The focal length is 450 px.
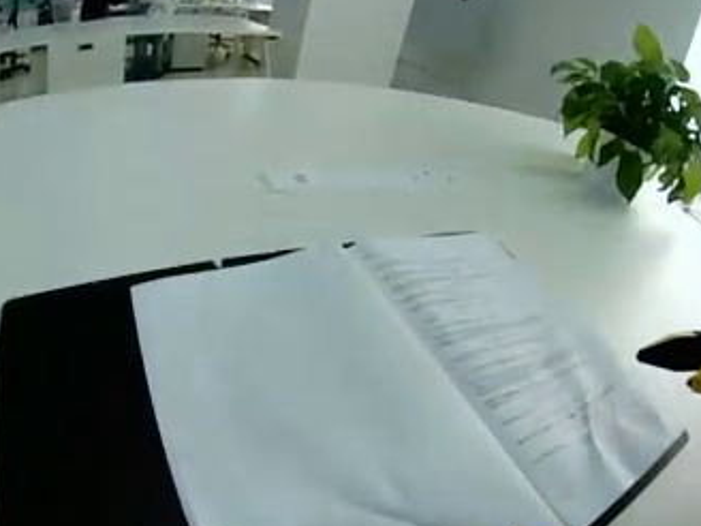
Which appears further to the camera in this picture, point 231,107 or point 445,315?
point 231,107

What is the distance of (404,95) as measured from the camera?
45.03 inches

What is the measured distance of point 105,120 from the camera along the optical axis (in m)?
0.63

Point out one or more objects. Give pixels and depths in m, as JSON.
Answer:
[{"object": "green potted plant", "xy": [644, 120], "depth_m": 0.715}]

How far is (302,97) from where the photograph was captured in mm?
893

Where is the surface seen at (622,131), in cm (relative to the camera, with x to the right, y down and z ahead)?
(52.6, -28.0, 74.7)

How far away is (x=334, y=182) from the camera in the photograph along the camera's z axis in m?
0.54

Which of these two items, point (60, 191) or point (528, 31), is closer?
point (60, 191)

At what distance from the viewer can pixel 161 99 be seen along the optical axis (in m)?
0.76

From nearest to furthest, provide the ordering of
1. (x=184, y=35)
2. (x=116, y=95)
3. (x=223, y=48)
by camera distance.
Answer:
(x=116, y=95), (x=184, y=35), (x=223, y=48)

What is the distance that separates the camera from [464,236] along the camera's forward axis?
47.8cm

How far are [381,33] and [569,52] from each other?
1211 millimetres

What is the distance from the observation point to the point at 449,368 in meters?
0.30

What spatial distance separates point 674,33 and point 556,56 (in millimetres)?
801

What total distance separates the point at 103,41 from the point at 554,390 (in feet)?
7.49

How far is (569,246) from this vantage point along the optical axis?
548 mm

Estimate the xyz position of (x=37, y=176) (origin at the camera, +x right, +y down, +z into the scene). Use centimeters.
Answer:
(-38.2, -12.2, 45.1)

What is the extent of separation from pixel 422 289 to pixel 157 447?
9.45 inches
